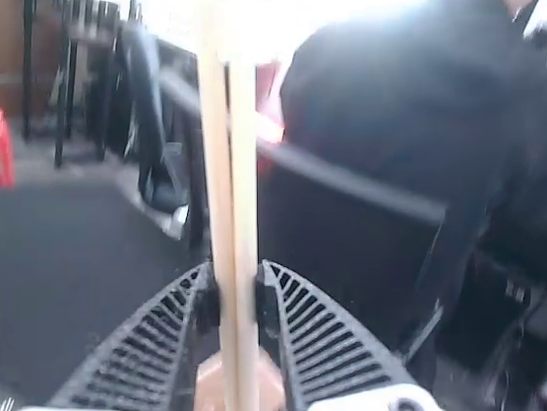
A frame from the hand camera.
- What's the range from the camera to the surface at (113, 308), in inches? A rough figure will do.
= 18
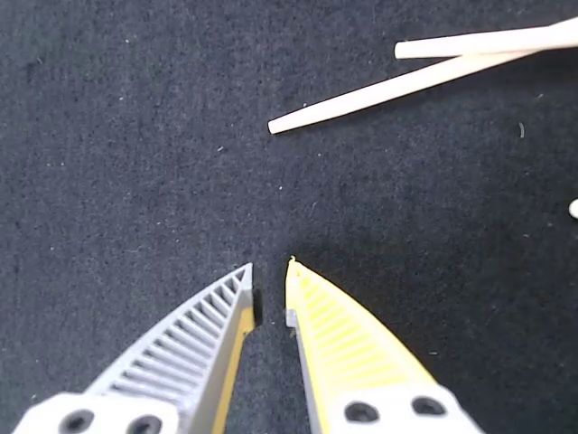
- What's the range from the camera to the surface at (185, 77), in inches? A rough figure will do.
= 6
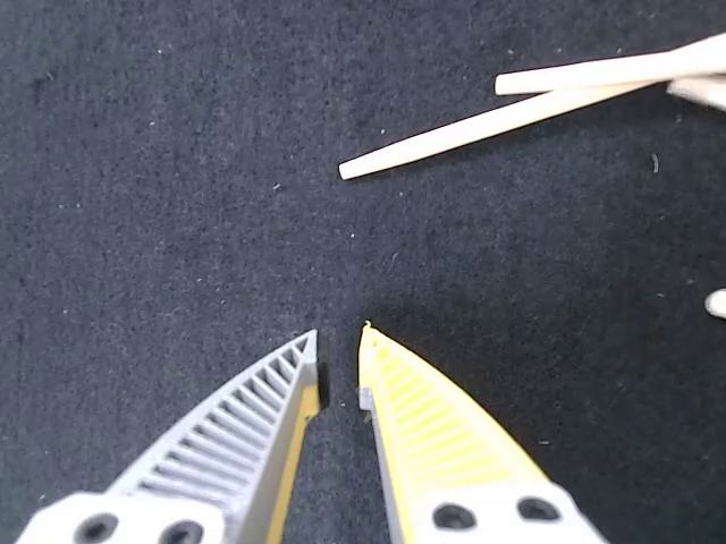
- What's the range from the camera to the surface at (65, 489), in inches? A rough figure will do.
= 6
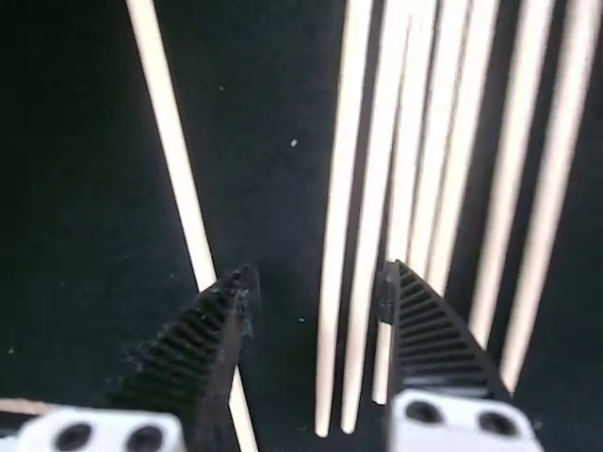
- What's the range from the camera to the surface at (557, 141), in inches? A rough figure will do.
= 5
